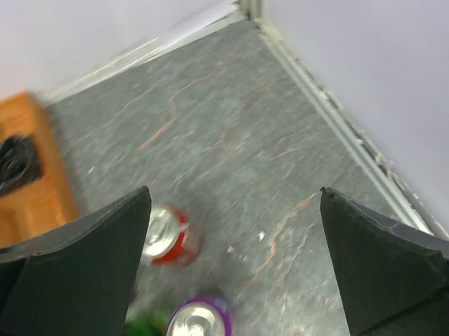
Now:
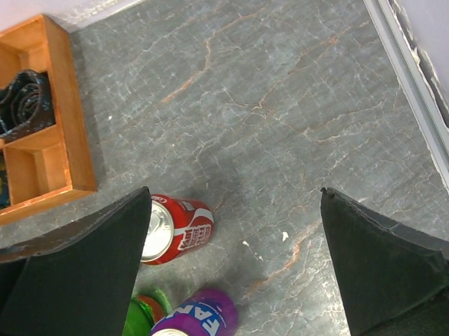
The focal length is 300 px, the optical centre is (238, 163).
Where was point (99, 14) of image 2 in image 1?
[71, 91]
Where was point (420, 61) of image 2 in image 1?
[328, 98]
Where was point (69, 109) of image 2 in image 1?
[53, 165]
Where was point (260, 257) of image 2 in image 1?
[244, 258]
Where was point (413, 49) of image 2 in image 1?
[321, 91]
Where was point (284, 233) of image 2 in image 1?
[260, 234]
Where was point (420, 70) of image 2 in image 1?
[328, 104]
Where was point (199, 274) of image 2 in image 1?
[194, 288]
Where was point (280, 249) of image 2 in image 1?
[260, 247]
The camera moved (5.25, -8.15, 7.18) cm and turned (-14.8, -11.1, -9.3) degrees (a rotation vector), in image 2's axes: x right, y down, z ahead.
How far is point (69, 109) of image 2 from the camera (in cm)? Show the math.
Match in image 1: (53, 165)
Lens distortion: small
Without the rotation = (53, 165) rotated by (14.8, 11.1, 9.3) degrees = (128, 65)
Disparity in x = 128 - 69 = 59 px
Pixels from centre = 128 - 238 = -110 px
Depth = (focal length * move right - pixels from centre * move ahead) / disparity = (300 * 5.25 - (-110) * 7.18) / 59 = (1575 - (-789.8)) / 59 = 2364.8 / 59 = 40.1 cm
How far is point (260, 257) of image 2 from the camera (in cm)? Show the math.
Match in image 1: (244, 258)
Lens distortion: small
Without the rotation = (244, 258) rotated by (14.8, 11.1, 9.3) degrees = (293, 183)
Disparity in y = 183 - 257 = -74 px
Pixels from centre = 183 - 163 = 20 px
Depth = (focal length * move down - pixels from centre * move ahead) / disparity = (300 * (-8.15) - 20 * 7.18) / (-74) = (-2445 - 143.6) / (-74) = -2588.6 / (-74) = 35.0 cm
